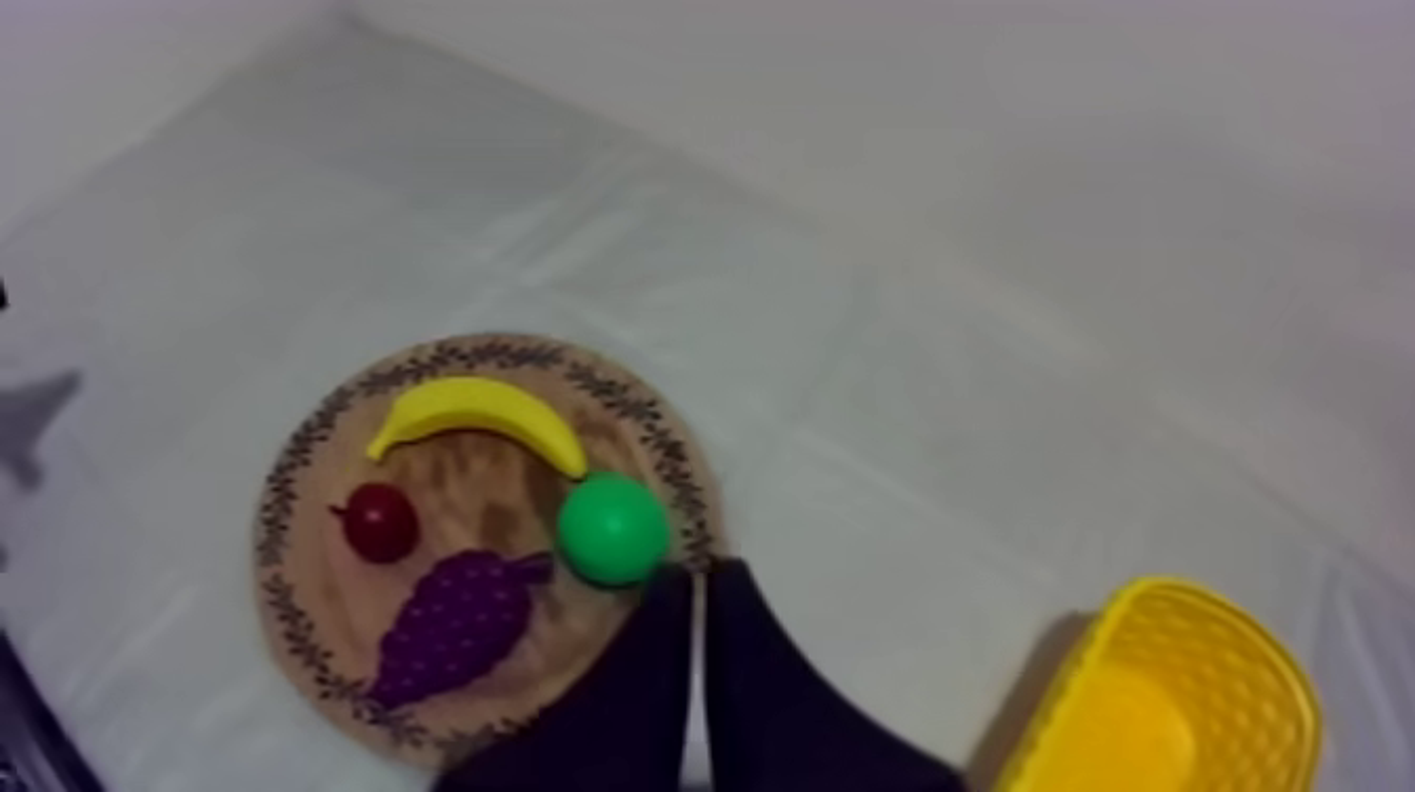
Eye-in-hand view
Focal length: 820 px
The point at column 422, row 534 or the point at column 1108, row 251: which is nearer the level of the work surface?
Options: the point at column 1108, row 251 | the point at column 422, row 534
the point at column 422, row 534
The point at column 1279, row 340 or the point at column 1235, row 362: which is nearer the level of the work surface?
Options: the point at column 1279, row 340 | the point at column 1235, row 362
the point at column 1235, row 362
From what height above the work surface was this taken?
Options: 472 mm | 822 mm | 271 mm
472 mm
